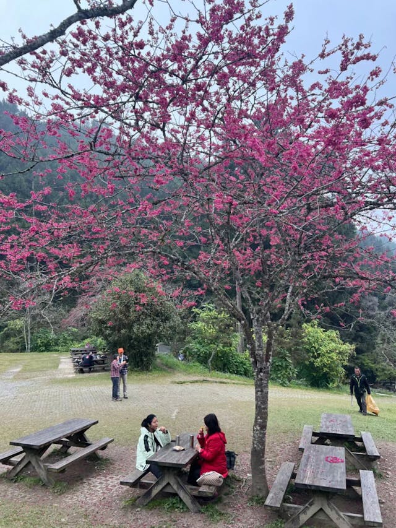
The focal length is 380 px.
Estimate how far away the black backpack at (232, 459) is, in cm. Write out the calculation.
Edge pixels: (231, 450), (229, 470)
Actual size: about 26.7 cm
Size in pixels = sqrt((231 - 229)^2 + (470 - 450)^2) = 20 px
Distance = focal length * actual size / size in pixels = 380 * 26.7 / 20 = 507.3 cm
